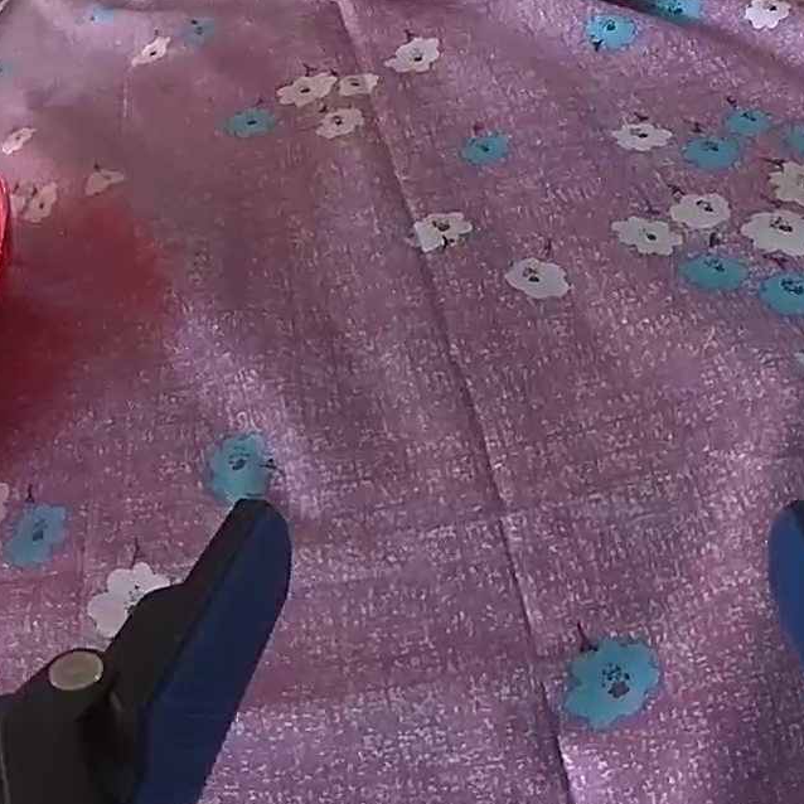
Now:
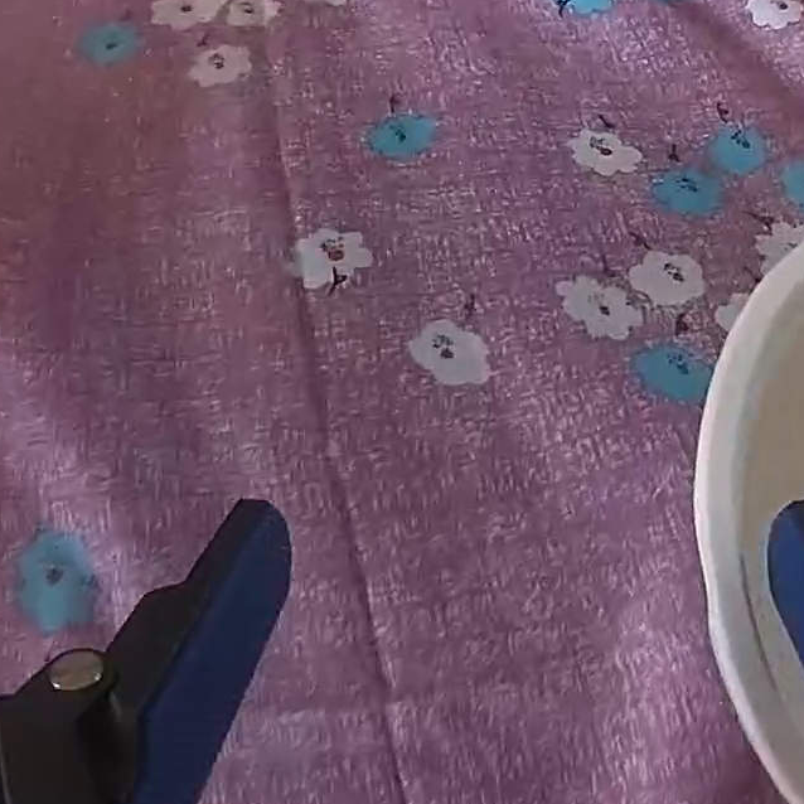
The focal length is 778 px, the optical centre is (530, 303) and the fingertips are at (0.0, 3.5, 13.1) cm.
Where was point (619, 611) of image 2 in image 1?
[685, 438]
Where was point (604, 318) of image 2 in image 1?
[651, 241]
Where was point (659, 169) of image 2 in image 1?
[686, 140]
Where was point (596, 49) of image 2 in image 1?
[628, 70]
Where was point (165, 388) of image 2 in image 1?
[323, 329]
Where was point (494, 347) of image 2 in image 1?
[569, 269]
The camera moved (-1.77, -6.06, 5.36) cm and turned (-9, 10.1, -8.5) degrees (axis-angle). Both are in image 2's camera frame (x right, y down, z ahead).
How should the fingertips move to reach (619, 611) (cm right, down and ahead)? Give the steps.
Same point in image 1: (685, 438)
Lens distortion: large, but it has little effect on this depth
Without the rotation = (685, 438) rotated by (9, -10.1, 8.5) degrees = (533, 324)
Disparity in y = 324 - 611 = -287 px
Pixels from centre = 324 - 303 = 21 px
Depth = (focal length * move down - pixels from centre * move ahead) / disparity = (778 * (-6.06) - 21 * 5.36) / (-287) = (-4714.68 - 112.56) / (-287) = -4827.24 / (-287) = 16.8 cm
Right of the camera: about 2.0 cm
Down from the camera: about 7.1 cm
Offset = (right, down, depth) - fingertips = (2.0, 7.1, 16.8) - (0.0, 3.5, 13.1) = (2.0, 3.6, 3.7) cm
Between the fingers? no
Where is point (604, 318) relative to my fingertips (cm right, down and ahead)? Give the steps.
Same point in image 1: (651, 241)
Lens distortion: small
Without the rotation = (651, 241) rotated by (9, -10.1, 8.5) degrees = (531, 126)
Disparity in y = 126 - 318 = -192 px
Pixels from centre = 126 - 303 = -177 px
Depth = (focal length * move down - pixels from centre * move ahead) / disparity = (778 * (-6.06) - (-177) * 5.36) / (-192) = (-4714.68 - (-948.72)) / (-192) = -3765.96 / (-192) = 19.6 cm
Right of the camera = (x - centre x) * depth / focal length = (604 - 530) * 19.6 / 778 = 1.9 cm
Down from the camera = (y - centre y) * depth / focal length = (318 - 303) * 19.6 / 778 = 0.4 cm
Offset = (right, down, depth) - fingertips = (1.9, 0.4, 19.6) - (0.0, 3.5, 13.1) = (1.9, -3.1, 6.5) cm
Between the fingers? no
